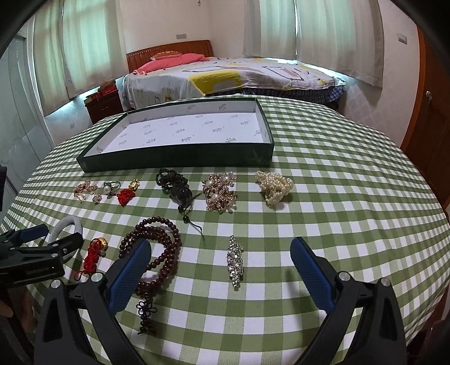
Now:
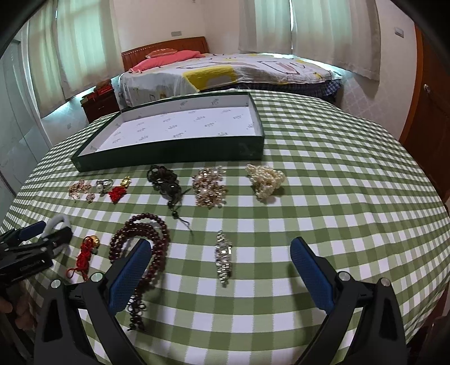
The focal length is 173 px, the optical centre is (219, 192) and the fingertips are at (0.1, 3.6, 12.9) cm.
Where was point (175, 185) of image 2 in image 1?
[186, 189]
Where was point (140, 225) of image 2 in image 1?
[150, 229]
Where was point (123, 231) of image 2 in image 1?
[133, 234]
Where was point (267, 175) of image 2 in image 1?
[277, 182]
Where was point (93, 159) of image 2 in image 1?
[99, 160]
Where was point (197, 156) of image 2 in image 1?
[206, 161]
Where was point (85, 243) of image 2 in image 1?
[93, 245]
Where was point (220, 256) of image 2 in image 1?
[232, 260]
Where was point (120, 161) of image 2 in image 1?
[128, 164]
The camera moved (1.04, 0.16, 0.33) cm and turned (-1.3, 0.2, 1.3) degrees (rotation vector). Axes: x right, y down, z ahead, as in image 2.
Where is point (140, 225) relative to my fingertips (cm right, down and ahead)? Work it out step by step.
In image 1: (150, 229)
Lens distortion: too large to triangulate
Depth by eye ≈ 15.1 cm
Right of the camera ≈ -7.6 cm
Down from the camera ≈ 3.1 cm
Offset = (right, down, depth) - fingertips = (-7.6, 3.1, 15.1) - (0.1, 3.6, 12.9) = (-7.7, -0.5, 2.2) cm
Would the fingertips close on that exact spot? no
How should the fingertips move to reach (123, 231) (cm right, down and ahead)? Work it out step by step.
In image 1: (133, 234)
Lens distortion: too large to triangulate
Depth by eye ≈ 14.5 cm
Right of the camera ≈ -9.3 cm
Down from the camera ≈ 3.7 cm
Offset = (right, down, depth) - fingertips = (-9.3, 3.7, 14.5) - (0.1, 3.6, 12.9) = (-9.4, 0.1, 1.6) cm
Would the fingertips close on that exact spot? no
